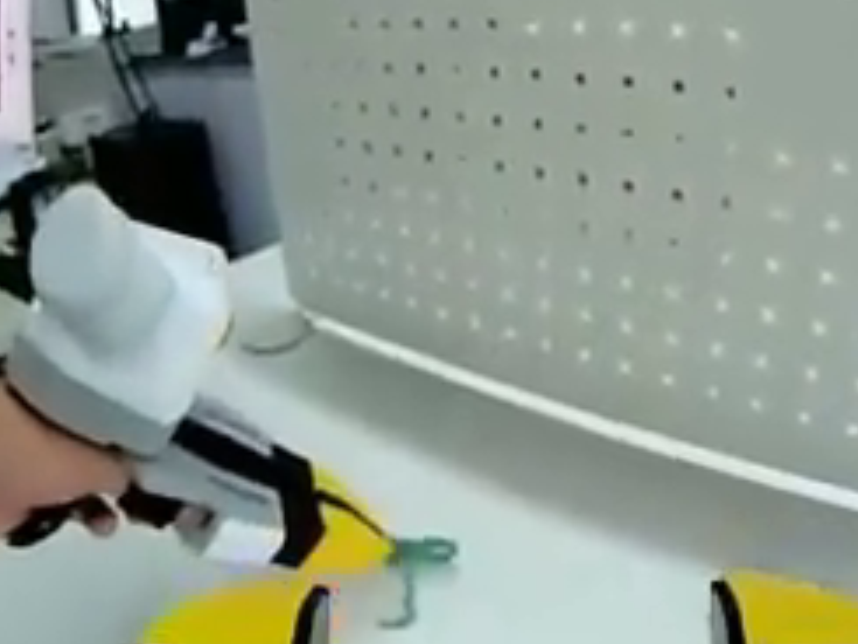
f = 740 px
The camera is 10.6 inches above the table.
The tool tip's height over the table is 6.6 inches.
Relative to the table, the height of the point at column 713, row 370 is 2.4 inches.
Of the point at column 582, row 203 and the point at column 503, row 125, the point at column 582, row 203 is lower.
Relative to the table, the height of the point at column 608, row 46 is 8.7 inches.
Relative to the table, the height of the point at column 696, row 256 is 4.8 inches.
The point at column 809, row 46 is 9.0 inches above the table.
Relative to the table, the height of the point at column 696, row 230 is 5.4 inches.
